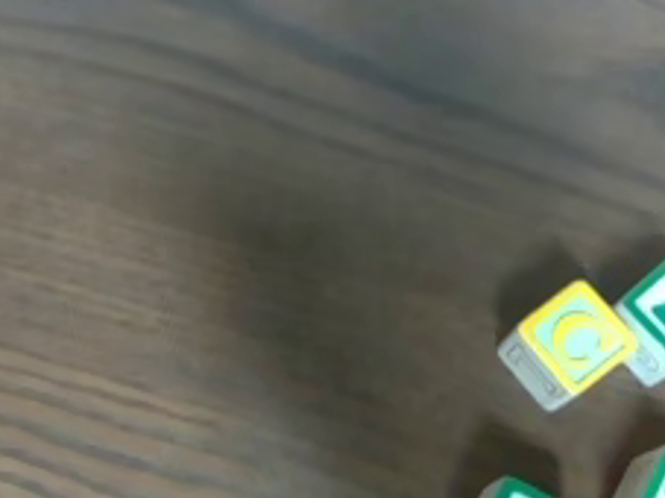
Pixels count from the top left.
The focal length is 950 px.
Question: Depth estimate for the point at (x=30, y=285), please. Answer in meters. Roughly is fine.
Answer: 0.34

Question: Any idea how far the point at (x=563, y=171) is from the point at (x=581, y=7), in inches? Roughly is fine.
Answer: 3

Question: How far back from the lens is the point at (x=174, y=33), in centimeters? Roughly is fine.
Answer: 39

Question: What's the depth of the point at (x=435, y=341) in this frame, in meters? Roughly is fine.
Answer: 0.35

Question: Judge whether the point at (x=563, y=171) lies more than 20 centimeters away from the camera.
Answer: yes

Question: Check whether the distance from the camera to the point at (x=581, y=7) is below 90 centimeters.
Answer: yes

